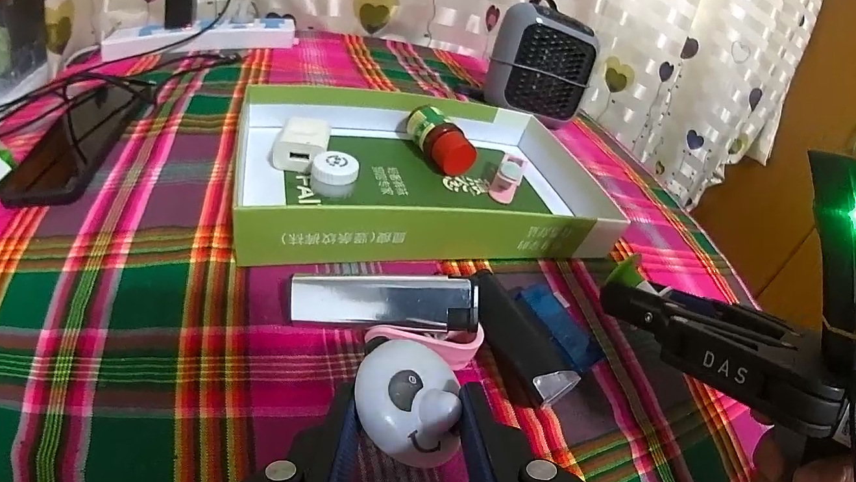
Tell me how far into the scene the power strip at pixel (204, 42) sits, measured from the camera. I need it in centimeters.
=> 36.6 cm.
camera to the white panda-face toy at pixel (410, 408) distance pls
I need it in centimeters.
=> 10.8 cm.
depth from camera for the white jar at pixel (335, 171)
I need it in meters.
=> 0.211 m.
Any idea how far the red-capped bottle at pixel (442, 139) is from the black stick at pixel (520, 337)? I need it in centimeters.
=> 15.7 cm.
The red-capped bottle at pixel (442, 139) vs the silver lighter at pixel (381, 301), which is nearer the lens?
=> The silver lighter.
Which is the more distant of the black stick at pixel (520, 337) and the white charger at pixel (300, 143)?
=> The white charger.
